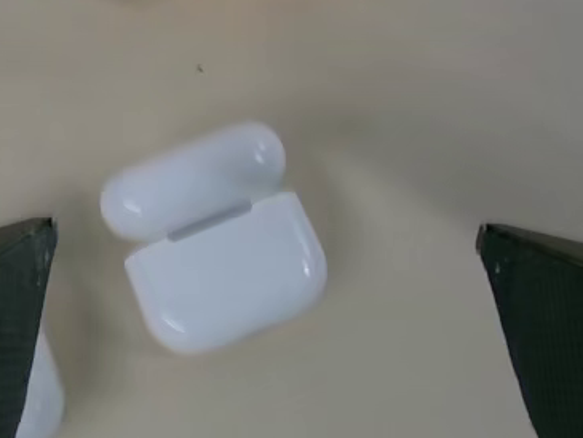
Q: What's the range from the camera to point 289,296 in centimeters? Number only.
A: 15.7
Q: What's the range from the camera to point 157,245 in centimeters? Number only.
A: 16.2
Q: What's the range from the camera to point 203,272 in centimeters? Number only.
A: 16.0
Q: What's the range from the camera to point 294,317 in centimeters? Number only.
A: 15.7
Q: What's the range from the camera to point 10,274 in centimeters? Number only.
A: 7.8
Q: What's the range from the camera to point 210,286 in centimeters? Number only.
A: 15.8
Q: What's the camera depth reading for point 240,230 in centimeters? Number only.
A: 16.4
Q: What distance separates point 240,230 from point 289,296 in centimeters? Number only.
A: 2.2
